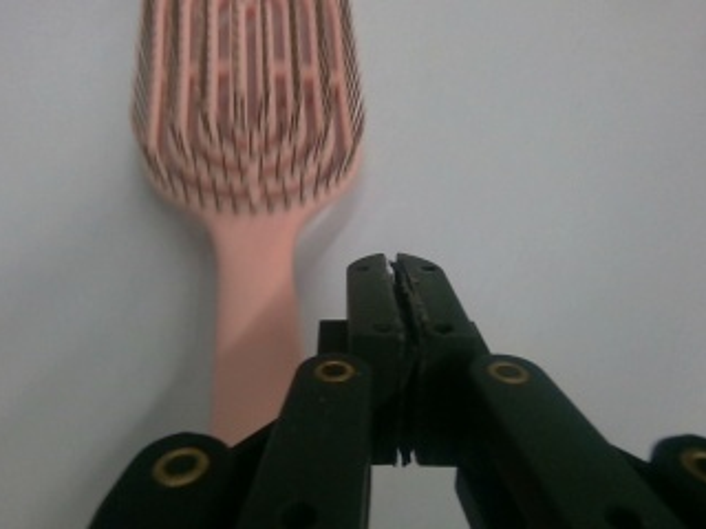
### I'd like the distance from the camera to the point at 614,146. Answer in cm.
Somewhere near 19 cm.

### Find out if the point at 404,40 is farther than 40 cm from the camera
no

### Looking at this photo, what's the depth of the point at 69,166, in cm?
I'd estimate 15 cm.

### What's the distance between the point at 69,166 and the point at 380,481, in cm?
My estimate is 14 cm.

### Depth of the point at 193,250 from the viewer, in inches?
Looks like 6 in.

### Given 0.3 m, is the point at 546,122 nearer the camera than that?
yes

